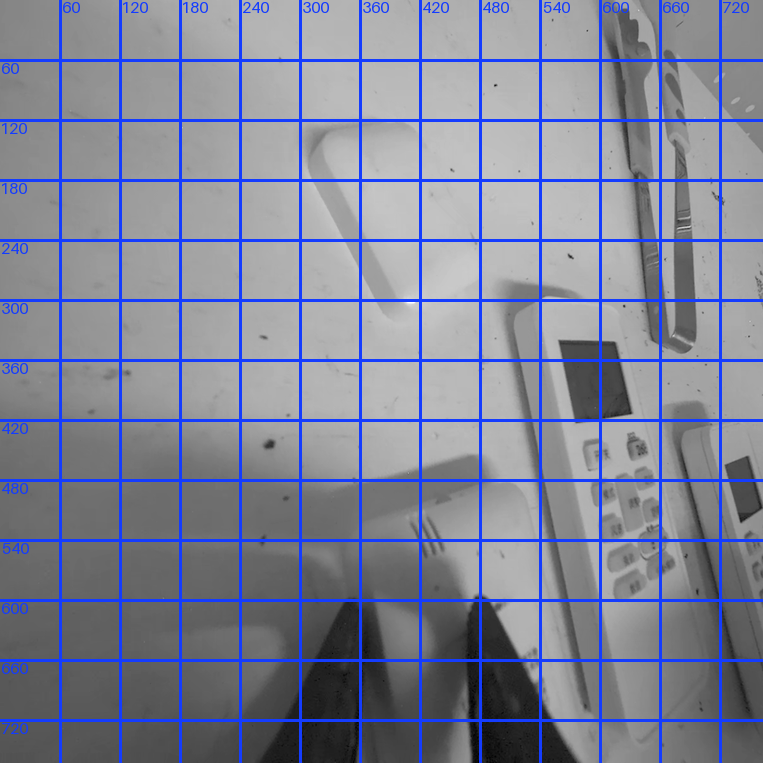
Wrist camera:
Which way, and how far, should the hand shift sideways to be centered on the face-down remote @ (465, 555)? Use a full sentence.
I need to move sideways to line up with the face-down remote @ (465, 555), and the move is 0.5 in to the right.

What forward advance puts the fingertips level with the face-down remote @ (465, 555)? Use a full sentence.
The forward distance from the fingertips along the gripper's pointing direction to the face-down remote @ (465, 555) is 0.4 in.

